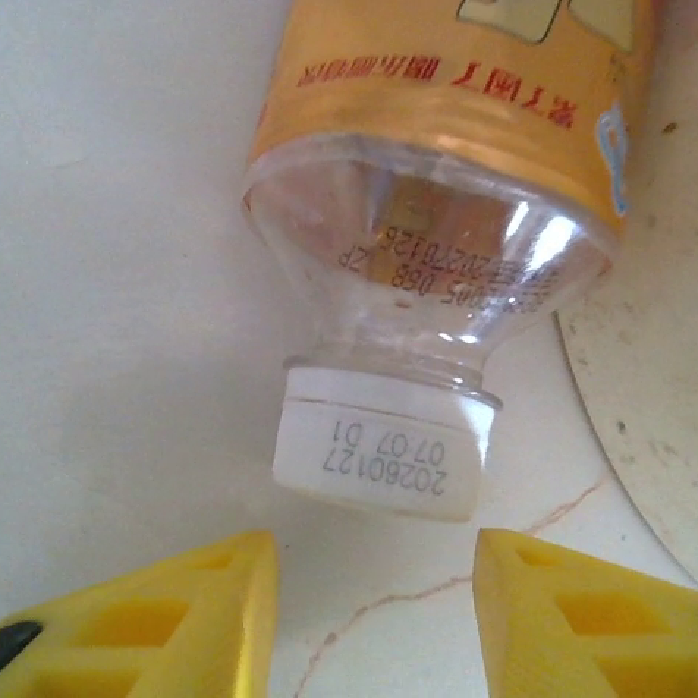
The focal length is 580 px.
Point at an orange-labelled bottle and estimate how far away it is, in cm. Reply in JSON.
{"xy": [445, 214], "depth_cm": 7.0}
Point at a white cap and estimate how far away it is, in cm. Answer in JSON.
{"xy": [384, 452], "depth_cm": 7.1}
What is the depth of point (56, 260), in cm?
9.9
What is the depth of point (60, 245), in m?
0.100
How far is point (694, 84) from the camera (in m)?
0.086
